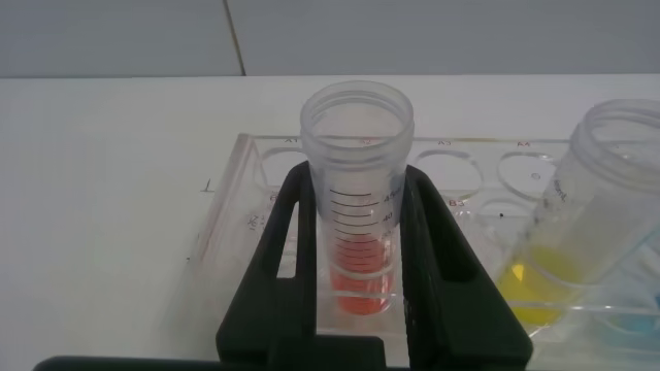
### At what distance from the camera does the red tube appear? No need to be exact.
approx. 110 mm

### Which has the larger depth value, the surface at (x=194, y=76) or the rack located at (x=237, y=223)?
the surface at (x=194, y=76)

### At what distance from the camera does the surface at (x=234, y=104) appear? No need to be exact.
approx. 307 mm

